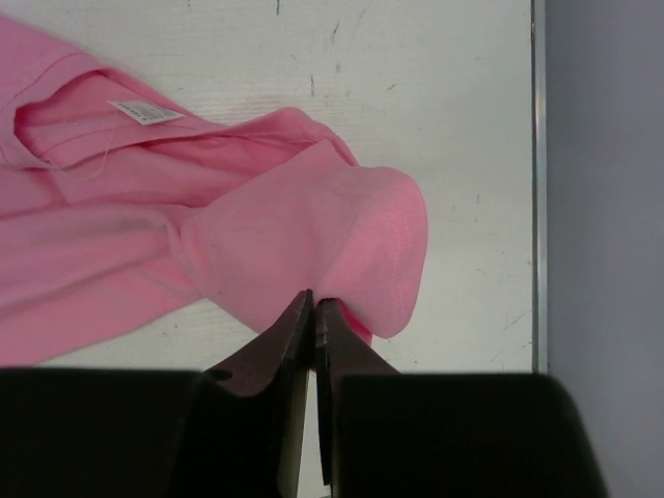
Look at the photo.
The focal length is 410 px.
> is the camera less than 200 millimeters away from the surface at <500, 42>
no
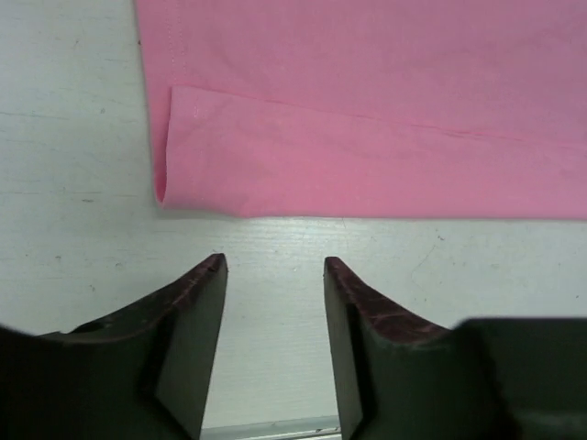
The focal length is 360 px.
> is the camera less than 150 millimeters away from the surface at <387, 302>
yes
